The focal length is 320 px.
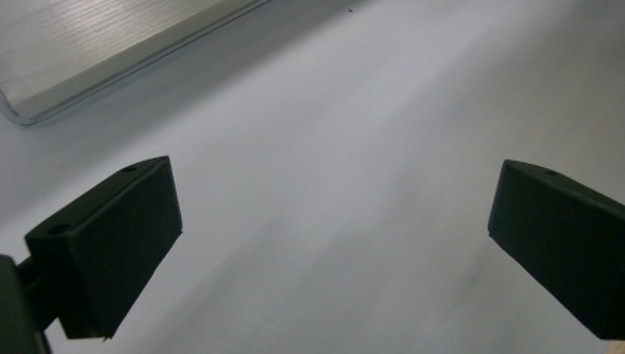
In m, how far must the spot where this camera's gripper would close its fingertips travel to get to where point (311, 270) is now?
0.033

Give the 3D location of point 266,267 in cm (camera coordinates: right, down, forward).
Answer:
(-1.7, 3.5, 12.3)

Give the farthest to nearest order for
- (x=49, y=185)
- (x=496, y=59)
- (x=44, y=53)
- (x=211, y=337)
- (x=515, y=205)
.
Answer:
(x=496, y=59)
(x=44, y=53)
(x=49, y=185)
(x=211, y=337)
(x=515, y=205)

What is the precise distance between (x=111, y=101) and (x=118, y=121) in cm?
1.6

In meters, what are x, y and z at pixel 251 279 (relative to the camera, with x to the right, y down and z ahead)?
(-0.023, 0.039, 0.121)

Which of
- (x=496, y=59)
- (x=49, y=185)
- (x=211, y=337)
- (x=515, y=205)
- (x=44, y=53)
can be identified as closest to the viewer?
(x=515, y=205)

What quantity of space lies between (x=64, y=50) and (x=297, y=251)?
0.159m

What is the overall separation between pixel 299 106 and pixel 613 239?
0.133 meters

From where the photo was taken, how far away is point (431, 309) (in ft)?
0.381

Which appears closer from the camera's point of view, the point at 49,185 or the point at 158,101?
the point at 49,185

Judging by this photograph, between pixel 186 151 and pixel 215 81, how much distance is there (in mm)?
47

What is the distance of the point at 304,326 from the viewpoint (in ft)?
0.369

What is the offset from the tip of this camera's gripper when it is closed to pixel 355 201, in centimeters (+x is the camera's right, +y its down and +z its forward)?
(0.9, 0.4, 2.7)

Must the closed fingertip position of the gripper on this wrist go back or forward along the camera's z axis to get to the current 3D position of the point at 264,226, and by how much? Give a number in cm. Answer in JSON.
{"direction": "forward", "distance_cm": 2.0}

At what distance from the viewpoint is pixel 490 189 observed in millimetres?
143

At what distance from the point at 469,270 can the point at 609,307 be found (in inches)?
2.45

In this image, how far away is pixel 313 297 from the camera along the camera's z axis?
0.118 metres

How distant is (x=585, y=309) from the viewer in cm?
6.7

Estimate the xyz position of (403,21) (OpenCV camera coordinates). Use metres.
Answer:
(0.060, -0.100, 0.206)

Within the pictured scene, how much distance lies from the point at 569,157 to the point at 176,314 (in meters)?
0.188

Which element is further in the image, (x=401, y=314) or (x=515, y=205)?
(x=401, y=314)

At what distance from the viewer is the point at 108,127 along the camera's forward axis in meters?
0.158

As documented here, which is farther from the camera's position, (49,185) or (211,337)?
(49,185)

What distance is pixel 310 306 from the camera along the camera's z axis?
0.381 ft

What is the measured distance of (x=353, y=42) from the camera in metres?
0.194

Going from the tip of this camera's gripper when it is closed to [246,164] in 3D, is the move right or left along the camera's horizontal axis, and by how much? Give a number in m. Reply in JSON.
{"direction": "left", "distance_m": 0.040}

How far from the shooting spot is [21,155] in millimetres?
148
